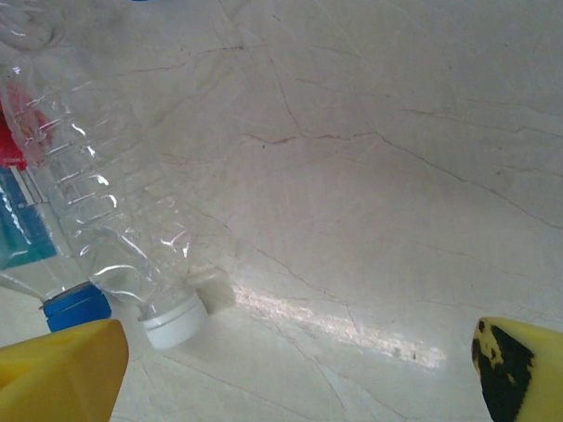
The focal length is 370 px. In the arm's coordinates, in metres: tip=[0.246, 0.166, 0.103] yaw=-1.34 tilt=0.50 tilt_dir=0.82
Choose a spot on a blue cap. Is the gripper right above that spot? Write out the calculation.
Blue cap: at (84, 303)
Going straight down, the gripper lands at: (351, 261)
Offset right in the picture: about -0.143 m
Offset up in the picture: about -0.025 m
Picture right, in the arm's axes = (cos(yaw), sin(yaw)) = (cos(-1.34), sin(-1.34)) = (0.229, -0.973)
Picture up, in the arm's axes = (-sin(yaw), cos(yaw)) = (0.973, 0.229)
Move = offset right * picture right + offset up * picture up = -0.143 * (0.229, -0.973) + (-0.025) * (0.973, 0.229) = (-0.057, 0.133) m
Target = tip + move = (0.246, 0.166) + (-0.057, 0.133) = (0.189, 0.299) m
Length of the move = sqrt((-0.057)^2 + 0.133^2) = 0.145 m
Lined up (within 0.02 m)? 0.145 >= 0.02, so no
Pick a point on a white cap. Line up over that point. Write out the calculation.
White cap: at (172, 328)
Going straight down, the gripper lands at: (351, 261)
Offset right in the picture: about -0.086 m
Offset up in the picture: about -0.033 m
Picture right, in the arm's axes = (cos(yaw), sin(yaw)) = (cos(-1.34), sin(-1.34)) = (0.229, -0.973)
Picture up, in the arm's axes = (-sin(yaw), cos(yaw)) = (0.973, 0.229)
Move = offset right * picture right + offset up * picture up = -0.086 * (0.229, -0.973) + (-0.033) * (0.973, 0.229) = (-0.052, 0.076) m
Target = tip + move = (0.246, 0.166) + (-0.052, 0.076) = (0.194, 0.242) m
Length of the move = sqrt((-0.052)^2 + 0.076^2) = 0.092 m
Lined up before the move (within 0.02 m)? 0.092 >= 0.02, so no
